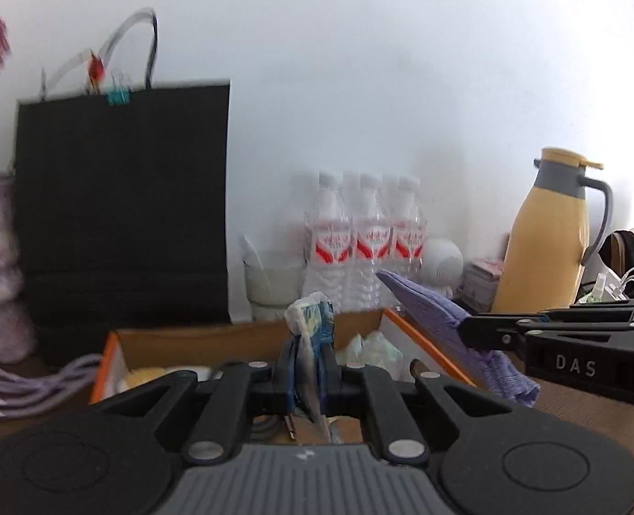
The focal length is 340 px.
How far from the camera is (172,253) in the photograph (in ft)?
1.121

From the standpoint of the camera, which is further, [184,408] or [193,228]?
[193,228]

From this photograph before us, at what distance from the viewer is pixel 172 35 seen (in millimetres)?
353

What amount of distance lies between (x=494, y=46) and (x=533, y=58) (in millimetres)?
129

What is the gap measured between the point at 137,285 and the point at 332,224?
0.259m

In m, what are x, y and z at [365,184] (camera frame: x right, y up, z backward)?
(0.069, 0.104, -0.480)

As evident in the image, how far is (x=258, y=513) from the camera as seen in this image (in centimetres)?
4.2

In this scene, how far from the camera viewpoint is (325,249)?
1.512ft

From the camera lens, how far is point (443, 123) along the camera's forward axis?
0.516m

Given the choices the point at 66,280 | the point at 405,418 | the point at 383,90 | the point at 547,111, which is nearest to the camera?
the point at 405,418

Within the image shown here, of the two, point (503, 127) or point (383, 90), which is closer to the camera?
point (383, 90)

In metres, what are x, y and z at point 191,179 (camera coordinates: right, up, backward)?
(-0.126, 0.079, -0.324)

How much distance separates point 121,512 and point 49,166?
1.225 feet

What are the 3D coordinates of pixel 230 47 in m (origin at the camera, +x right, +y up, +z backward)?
(-0.113, 0.280, -0.383)

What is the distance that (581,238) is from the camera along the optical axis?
15.37 inches

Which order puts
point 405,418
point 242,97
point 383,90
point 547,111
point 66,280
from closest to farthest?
point 405,418 < point 66,280 < point 242,97 < point 383,90 < point 547,111

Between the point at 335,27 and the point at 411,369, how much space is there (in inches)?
18.44

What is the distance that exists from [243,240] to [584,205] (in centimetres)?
51.1

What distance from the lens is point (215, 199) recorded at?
336 mm

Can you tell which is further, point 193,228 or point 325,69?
point 325,69

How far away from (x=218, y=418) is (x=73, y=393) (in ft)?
1.155

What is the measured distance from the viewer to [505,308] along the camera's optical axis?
48.1 centimetres

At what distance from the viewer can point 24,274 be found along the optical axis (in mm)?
291
